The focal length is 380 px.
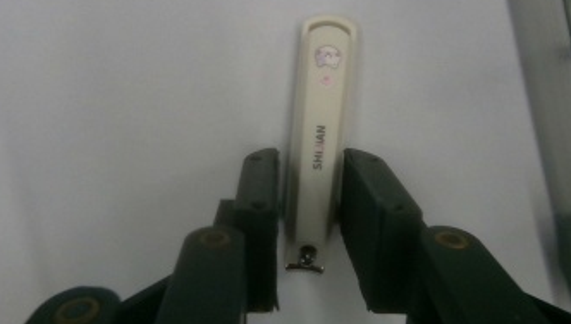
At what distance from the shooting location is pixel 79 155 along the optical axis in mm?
109

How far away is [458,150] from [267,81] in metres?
0.060

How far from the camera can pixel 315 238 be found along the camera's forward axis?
91mm

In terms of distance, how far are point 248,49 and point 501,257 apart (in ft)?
0.319

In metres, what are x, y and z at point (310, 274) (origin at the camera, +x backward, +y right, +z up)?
(-0.112, 0.007, -0.033)

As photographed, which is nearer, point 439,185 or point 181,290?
point 181,290

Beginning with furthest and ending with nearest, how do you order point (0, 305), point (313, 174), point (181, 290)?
1. point (0, 305)
2. point (313, 174)
3. point (181, 290)

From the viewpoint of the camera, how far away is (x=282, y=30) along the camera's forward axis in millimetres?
109

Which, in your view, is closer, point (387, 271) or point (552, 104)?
point (387, 271)

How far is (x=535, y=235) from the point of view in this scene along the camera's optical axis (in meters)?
0.113

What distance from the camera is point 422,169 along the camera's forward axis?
11.1 centimetres

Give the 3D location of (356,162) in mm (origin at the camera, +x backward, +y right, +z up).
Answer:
(-88, 17, 0)

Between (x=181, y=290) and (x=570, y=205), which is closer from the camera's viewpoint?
(x=181, y=290)

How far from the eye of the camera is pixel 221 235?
0.214 feet

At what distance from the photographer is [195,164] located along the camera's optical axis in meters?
0.110

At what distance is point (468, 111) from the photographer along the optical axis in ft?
0.363

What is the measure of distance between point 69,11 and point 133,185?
55 mm

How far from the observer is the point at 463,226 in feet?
0.369

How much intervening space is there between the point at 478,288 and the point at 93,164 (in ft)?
0.337

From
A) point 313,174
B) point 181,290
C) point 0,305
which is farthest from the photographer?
point 0,305

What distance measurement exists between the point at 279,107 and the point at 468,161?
5.8cm

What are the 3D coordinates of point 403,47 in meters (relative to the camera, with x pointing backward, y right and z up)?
(-0.110, 0.034, 0.034)

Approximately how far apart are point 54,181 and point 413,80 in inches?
4.36
